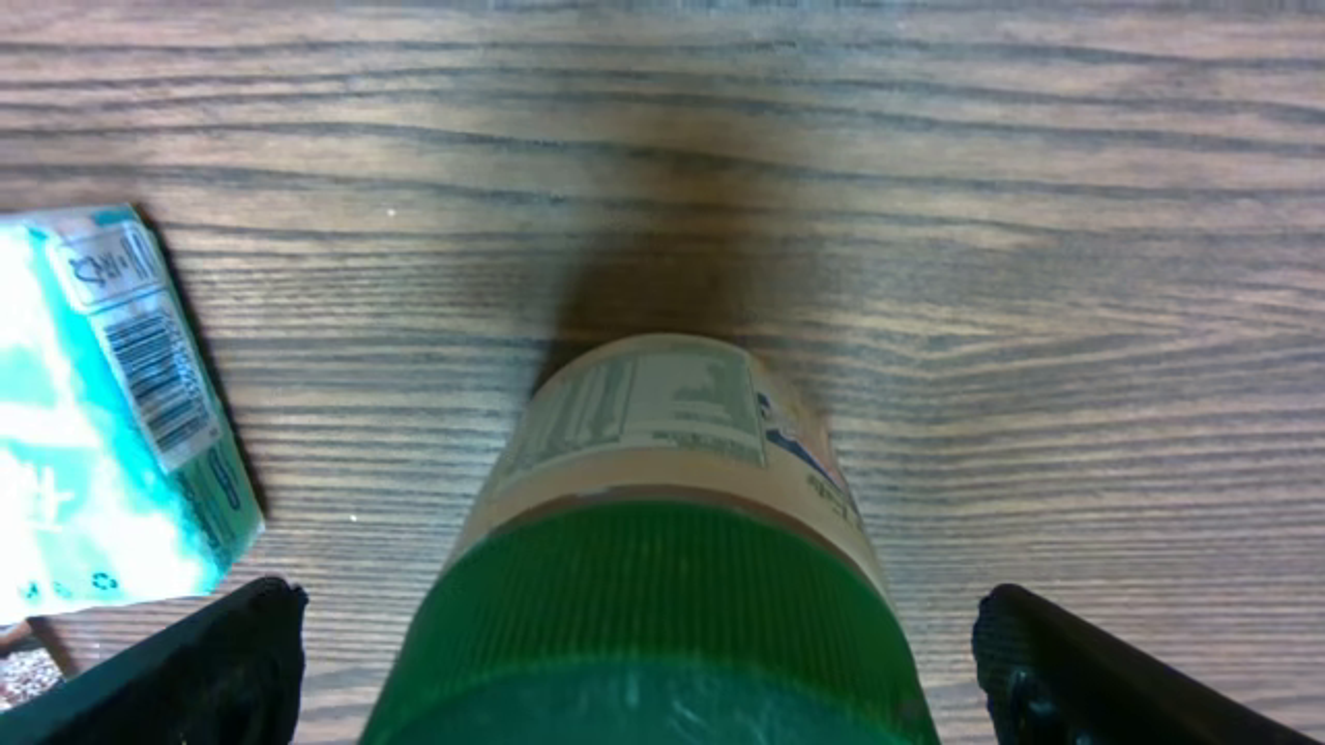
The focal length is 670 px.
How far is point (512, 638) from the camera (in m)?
0.062
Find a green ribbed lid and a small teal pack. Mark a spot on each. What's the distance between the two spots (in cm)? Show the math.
Green ribbed lid: at (642, 621), depth ~ 6.1 cm
Small teal pack: at (131, 518), depth ~ 12.5 cm
Gap across the image ~ 9.7 cm
Depth gap = 12.5 - 6.1 = 6.4 cm
Distance = sqrt(gap across the image**2 + depth gap**2) = sqrt(9.7**2 + 6.4**2) = 11.6 cm
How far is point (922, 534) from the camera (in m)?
0.150
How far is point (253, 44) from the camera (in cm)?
11.7
